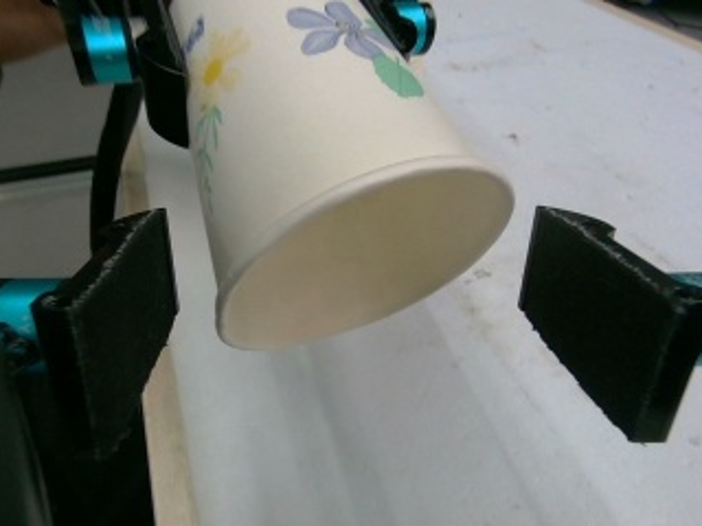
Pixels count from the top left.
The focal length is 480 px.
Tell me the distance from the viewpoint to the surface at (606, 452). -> Somewhere near 193 millimetres.
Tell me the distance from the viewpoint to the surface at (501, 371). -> Somewhere near 217 millimetres.
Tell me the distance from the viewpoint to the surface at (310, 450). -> Somewhere near 188 millimetres.
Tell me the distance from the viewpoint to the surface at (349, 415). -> Somewhere near 199 millimetres.
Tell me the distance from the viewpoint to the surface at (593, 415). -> Somewhere near 204 millimetres.
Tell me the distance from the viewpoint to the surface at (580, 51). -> Somewhere near 465 millimetres.
